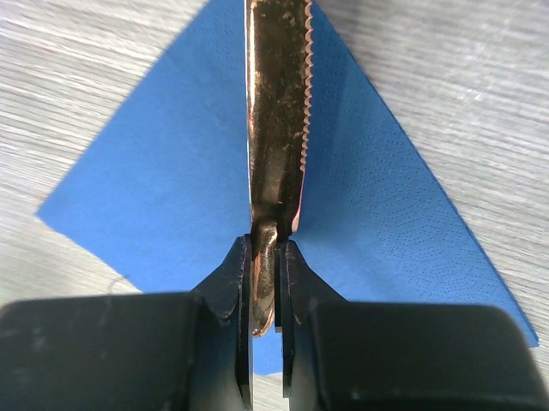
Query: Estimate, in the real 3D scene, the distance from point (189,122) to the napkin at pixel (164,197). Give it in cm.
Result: 4.9 cm
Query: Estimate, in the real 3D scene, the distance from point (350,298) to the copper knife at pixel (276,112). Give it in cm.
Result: 11.8 cm
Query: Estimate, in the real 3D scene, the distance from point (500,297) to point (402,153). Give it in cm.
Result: 8.7 cm
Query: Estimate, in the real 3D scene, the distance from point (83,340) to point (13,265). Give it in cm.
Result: 30.6 cm
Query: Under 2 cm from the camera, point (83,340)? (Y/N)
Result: N
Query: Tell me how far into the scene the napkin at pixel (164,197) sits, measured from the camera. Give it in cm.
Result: 16.7 cm
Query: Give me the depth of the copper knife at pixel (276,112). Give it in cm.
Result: 10.0 cm
